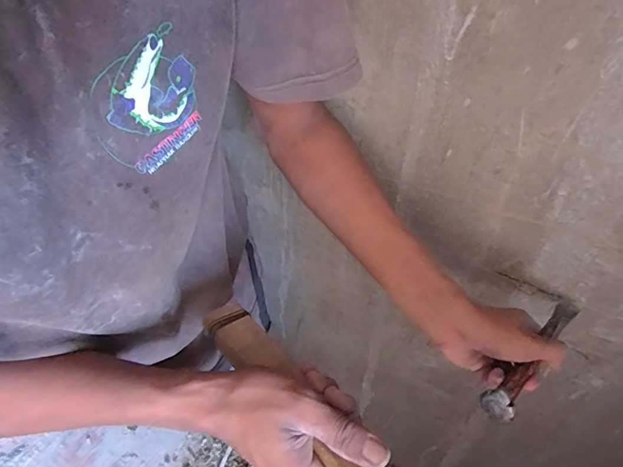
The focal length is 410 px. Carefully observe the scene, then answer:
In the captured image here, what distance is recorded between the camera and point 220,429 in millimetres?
269

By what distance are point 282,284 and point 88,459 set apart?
1.467ft

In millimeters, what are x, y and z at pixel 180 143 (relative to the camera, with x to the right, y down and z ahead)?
(-89, -61, 276)

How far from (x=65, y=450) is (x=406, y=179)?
0.427 metres

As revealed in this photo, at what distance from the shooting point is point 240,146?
597mm

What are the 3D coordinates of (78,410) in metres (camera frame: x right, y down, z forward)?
(-0.166, 0.126, 0.290)

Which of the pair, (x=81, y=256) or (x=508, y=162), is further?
(x=508, y=162)

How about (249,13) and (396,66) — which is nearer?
(249,13)

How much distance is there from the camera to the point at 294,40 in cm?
30.5

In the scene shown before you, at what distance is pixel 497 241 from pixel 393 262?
0.158 metres

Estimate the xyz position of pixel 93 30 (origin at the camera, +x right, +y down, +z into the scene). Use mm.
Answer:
(-109, -101, 204)

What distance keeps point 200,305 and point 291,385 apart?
0.607 ft

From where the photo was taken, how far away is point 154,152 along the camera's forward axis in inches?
10.44

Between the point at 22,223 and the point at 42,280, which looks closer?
the point at 22,223

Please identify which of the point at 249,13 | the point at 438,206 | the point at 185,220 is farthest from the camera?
the point at 438,206

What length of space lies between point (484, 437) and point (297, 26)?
708mm

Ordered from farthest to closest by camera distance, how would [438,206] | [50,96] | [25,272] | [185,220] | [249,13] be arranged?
[438,206]
[185,220]
[249,13]
[25,272]
[50,96]

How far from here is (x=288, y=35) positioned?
301mm

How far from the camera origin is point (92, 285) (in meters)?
0.292

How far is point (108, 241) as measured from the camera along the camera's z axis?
281 millimetres

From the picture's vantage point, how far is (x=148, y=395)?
282mm

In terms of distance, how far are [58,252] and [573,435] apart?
27.43 inches

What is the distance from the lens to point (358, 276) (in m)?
0.627
